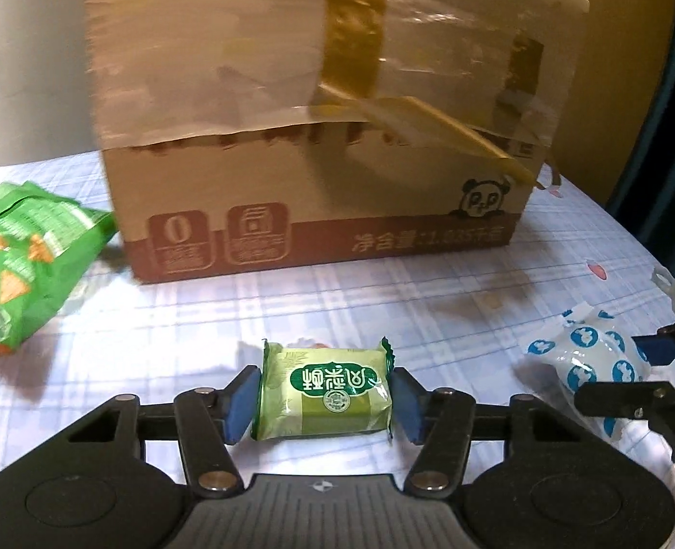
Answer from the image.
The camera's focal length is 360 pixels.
**Question:** How far back from the lens is the brown cardboard box at [322, 121]? In centimetres, please.
**Answer:** 16.1 cm

**Question:** Say the depth of the green pastry packet at [325, 391]. In centimetres, please.
**Answer:** 14.3 cm

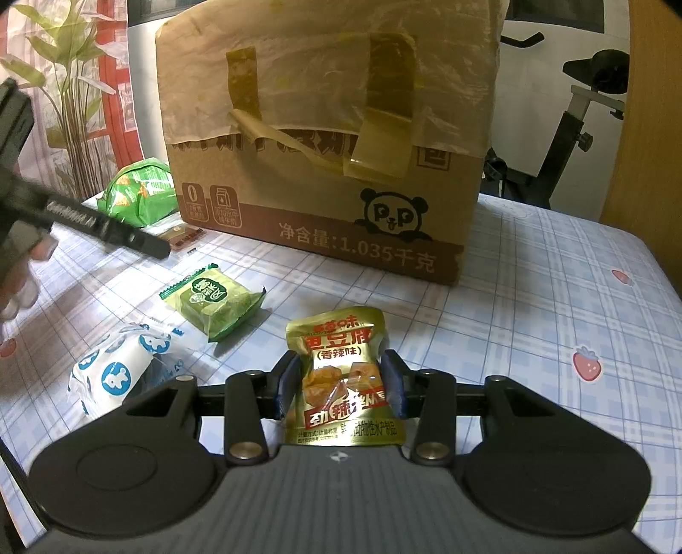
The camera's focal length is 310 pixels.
**Question:** How far back from the lens is the big cardboard box at [324, 141]? In centimetres, please.
**Answer:** 20.2 cm

**Question:** Say the depth of the gold snack pack at [341, 379]. In centimetres, please.
**Answer:** 12.2 cm

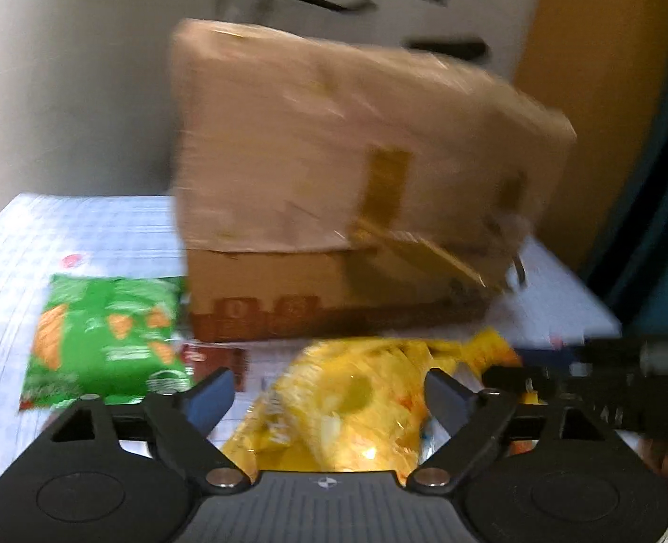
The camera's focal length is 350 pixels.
**Question:** How far back from the lens is the small brown packet at [216, 358]? In centimetres, please.
**Answer:** 25.8 cm

**Question:** Say the depth of the green snack bag at [105, 339]. In centimetres, please.
**Answer:** 17.9 cm

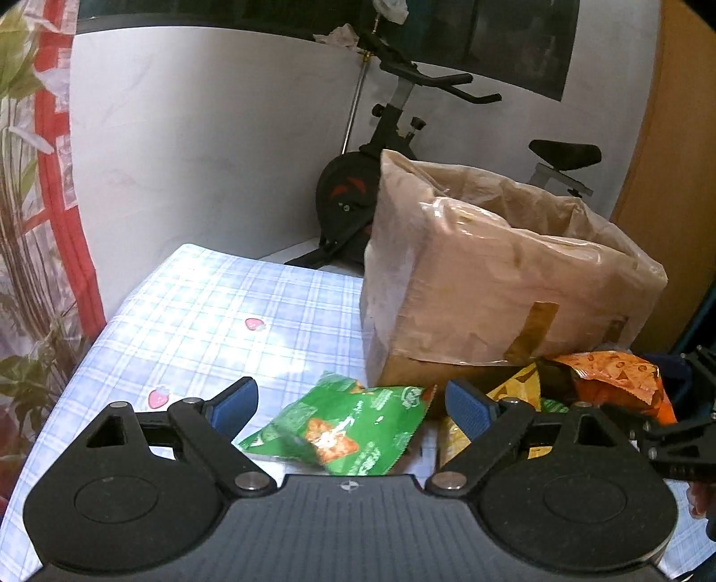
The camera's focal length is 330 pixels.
**Question:** How far back from the lens is the checked tablecloth at [202, 314]? In centimetres, please.
**Answer:** 41.9 cm

**Question:** Say the depth of point [381, 462]. In centimetres, please.
**Answer:** 23.3 cm

